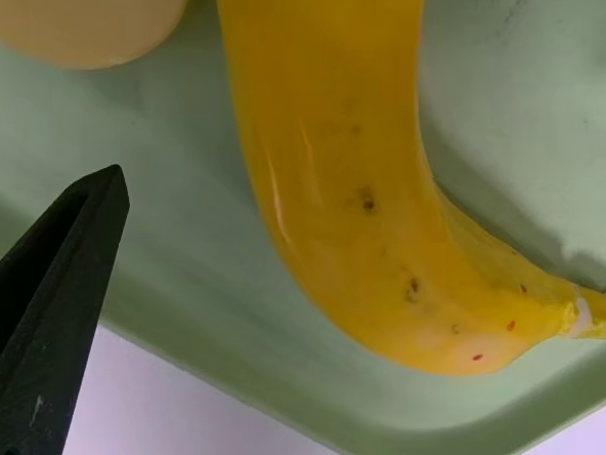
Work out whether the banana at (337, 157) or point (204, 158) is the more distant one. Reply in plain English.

Probably point (204, 158).

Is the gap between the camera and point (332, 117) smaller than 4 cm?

No.

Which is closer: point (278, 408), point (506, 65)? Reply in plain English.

Point (506, 65), I think.

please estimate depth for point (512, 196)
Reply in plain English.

Around 15.6 cm.

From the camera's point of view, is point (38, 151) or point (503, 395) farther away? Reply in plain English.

Point (503, 395).

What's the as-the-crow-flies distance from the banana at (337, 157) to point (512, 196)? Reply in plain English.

Around 6.7 cm, point to point.

